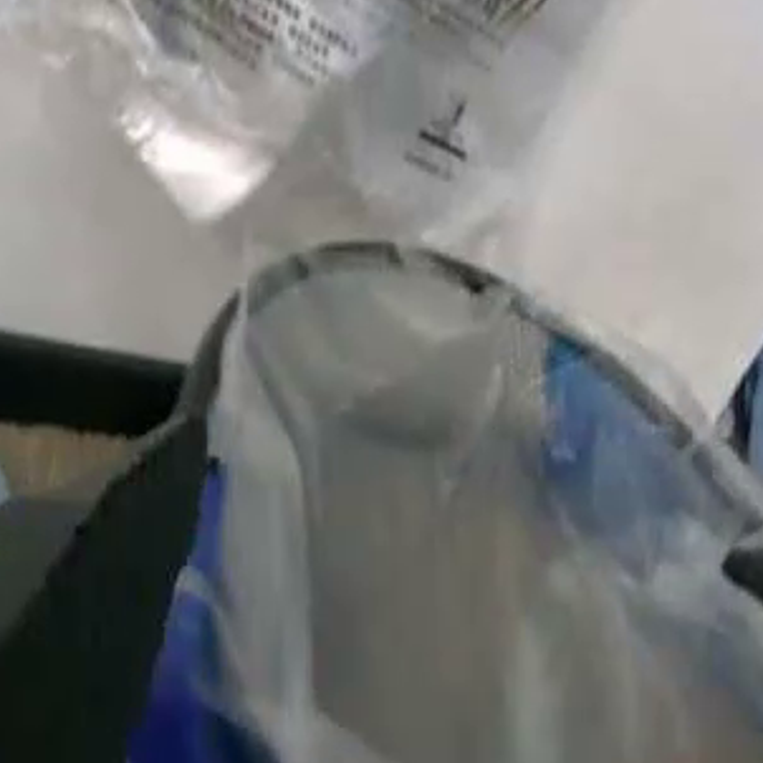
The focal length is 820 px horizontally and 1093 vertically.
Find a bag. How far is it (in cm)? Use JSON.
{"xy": [329, 29], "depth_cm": 38.5}
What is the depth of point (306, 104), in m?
0.395
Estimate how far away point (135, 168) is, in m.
0.465
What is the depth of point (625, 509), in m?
0.313
